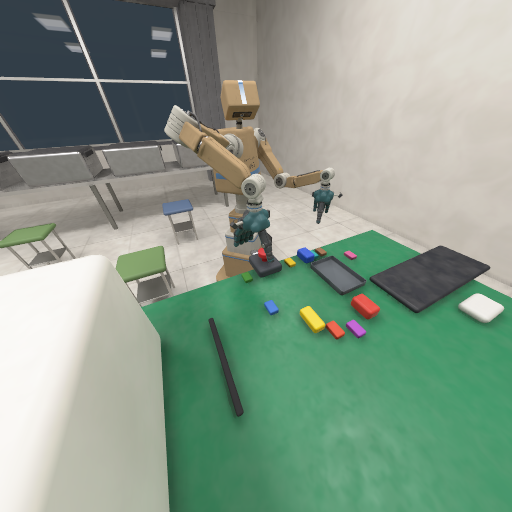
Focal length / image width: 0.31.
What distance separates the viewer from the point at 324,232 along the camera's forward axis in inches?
106.15

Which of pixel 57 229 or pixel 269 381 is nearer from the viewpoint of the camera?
pixel 269 381

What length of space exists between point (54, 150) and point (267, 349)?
3.73 meters

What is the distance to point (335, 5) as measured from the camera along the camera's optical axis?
97.59 inches

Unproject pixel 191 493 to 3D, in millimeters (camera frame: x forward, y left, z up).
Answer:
(394, 139, -511)

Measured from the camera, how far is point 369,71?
2.34 metres

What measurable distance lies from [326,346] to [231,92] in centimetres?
124.1

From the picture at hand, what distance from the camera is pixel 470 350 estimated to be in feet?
2.00

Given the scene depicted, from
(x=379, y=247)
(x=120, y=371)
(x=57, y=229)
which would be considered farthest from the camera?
(x=57, y=229)

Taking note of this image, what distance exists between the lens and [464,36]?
1613 millimetres

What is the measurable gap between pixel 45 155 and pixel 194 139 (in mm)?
3022

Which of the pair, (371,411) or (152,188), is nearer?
(371,411)

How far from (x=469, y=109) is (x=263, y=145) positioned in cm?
205.8

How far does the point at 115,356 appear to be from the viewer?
0.34 m

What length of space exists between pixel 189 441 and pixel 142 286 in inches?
59.01

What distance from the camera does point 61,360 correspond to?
0.24 metres

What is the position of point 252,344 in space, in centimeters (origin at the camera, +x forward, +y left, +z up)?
(64.7, 1.2, -31.3)

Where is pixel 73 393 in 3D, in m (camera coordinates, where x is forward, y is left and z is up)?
(0.228, 0.227, -0.171)

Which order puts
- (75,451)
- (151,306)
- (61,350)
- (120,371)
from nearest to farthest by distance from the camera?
1. (75,451)
2. (61,350)
3. (120,371)
4. (151,306)

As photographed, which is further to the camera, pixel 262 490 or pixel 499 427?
pixel 499 427

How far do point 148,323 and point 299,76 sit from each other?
461.2 cm

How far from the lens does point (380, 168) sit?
8.341ft

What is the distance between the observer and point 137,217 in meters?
3.32
